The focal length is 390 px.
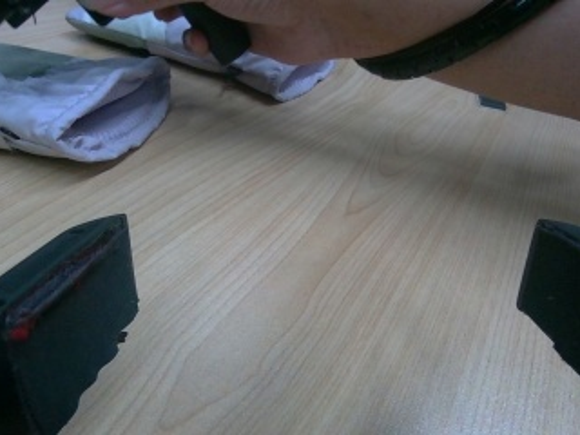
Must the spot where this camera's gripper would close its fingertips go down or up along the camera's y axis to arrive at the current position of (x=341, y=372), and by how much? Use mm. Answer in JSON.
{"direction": "down", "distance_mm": 46}

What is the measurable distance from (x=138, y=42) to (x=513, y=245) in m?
0.32

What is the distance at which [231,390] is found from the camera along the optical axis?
0.13m

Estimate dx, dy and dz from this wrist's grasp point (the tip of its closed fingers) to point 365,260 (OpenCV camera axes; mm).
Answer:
(25, 12, 66)

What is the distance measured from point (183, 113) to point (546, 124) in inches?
11.41

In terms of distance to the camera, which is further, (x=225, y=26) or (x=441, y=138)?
(x=441, y=138)

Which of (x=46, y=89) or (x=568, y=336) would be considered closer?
(x=568, y=336)

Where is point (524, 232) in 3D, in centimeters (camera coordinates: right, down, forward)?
(12.5, 0.8, 20.8)

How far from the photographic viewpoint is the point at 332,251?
0.18m

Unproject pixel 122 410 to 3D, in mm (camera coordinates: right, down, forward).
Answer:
(-51, 59, 118)

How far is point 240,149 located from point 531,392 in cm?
18.7

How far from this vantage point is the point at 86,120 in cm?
20.5

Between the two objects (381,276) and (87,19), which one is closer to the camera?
(381,276)

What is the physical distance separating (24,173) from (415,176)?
217 mm

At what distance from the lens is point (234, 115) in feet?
0.91

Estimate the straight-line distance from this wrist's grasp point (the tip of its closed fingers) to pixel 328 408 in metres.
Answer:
0.06

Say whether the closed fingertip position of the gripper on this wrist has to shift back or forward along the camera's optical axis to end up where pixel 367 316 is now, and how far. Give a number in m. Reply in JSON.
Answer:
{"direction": "forward", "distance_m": 0.041}

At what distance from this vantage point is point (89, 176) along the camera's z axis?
20.7 cm

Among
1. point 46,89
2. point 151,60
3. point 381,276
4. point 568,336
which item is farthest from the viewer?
point 151,60

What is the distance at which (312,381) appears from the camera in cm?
13.2

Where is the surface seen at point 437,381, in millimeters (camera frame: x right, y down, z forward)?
(51, 57, 136)

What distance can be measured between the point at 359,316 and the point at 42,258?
11.6 cm

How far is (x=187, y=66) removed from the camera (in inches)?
13.36

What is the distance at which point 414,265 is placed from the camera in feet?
0.59

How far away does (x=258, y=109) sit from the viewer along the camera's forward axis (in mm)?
288

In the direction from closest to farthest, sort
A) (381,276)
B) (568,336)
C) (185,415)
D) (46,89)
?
(568,336), (185,415), (381,276), (46,89)

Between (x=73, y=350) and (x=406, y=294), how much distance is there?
13.2cm
